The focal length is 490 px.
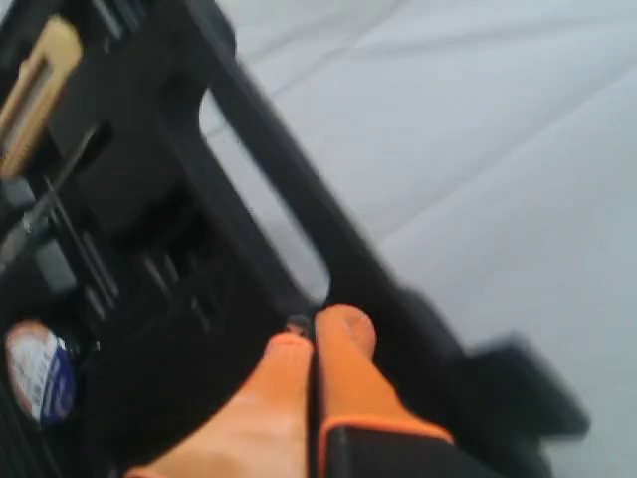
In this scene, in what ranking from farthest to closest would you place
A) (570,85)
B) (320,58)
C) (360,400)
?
(320,58) > (570,85) > (360,400)

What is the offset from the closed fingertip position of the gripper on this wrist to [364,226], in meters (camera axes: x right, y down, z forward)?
(0.044, -0.025, 0.325)

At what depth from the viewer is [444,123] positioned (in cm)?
37.6

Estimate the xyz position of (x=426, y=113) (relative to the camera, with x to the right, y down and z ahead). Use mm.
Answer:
(84, -81, 378)

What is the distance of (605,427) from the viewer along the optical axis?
447 mm

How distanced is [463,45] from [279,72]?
148mm

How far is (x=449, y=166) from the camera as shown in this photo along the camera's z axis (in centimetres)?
38.9

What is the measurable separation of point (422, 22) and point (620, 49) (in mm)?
125

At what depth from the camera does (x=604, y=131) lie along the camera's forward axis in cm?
33.0

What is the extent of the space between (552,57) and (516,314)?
21.5 centimetres

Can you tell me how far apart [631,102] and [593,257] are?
11.9cm

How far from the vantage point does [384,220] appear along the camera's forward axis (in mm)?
434

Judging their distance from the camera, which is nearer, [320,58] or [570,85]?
[570,85]

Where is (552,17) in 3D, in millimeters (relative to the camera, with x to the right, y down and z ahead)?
(149, -126, 312)

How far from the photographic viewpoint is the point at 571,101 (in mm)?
332

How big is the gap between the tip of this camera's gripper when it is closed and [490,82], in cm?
28.8

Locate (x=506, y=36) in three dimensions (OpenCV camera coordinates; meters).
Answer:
(0.126, -0.121, 0.329)

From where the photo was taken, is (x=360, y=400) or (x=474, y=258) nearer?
(x=360, y=400)

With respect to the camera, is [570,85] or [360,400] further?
[570,85]

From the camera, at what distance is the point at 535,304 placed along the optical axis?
1.358ft

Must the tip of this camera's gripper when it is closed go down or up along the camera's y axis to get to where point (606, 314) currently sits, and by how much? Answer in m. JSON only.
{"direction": "down", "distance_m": 0.044}

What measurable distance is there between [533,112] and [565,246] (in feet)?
0.356

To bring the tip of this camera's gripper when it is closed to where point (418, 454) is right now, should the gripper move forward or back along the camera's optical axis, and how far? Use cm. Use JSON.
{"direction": "back", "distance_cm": 5.6}

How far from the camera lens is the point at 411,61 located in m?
0.365

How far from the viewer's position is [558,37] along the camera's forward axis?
1.039ft

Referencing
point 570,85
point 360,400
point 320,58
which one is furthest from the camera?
point 320,58

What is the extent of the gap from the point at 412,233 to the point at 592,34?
7.74 inches
